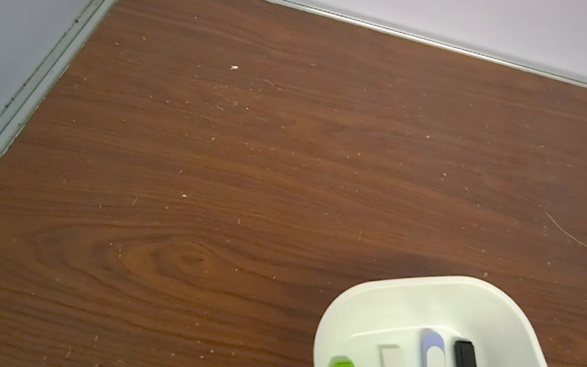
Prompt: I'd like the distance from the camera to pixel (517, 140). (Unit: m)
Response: 0.462 metres

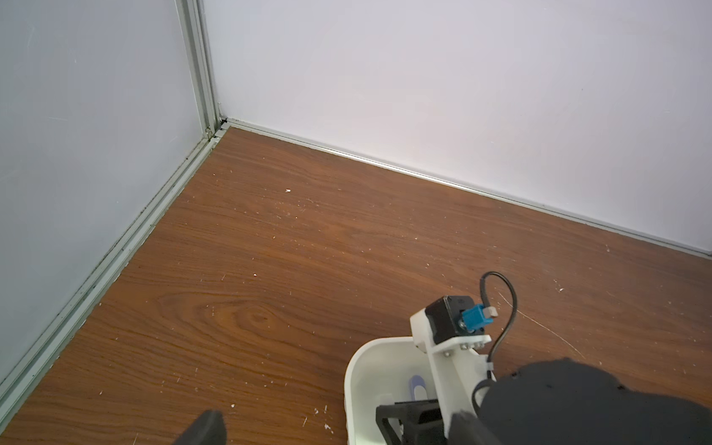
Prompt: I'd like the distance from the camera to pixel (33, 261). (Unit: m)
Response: 0.286 metres

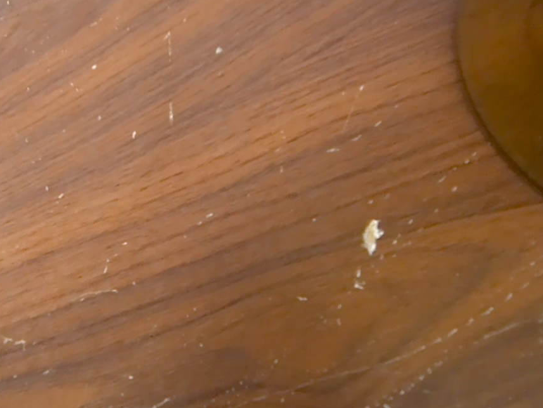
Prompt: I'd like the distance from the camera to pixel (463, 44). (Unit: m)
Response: 0.170 metres

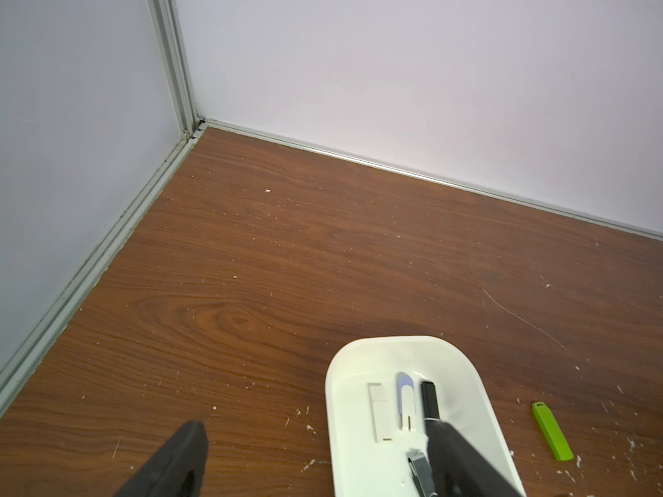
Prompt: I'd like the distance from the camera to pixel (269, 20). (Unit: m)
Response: 0.465 metres

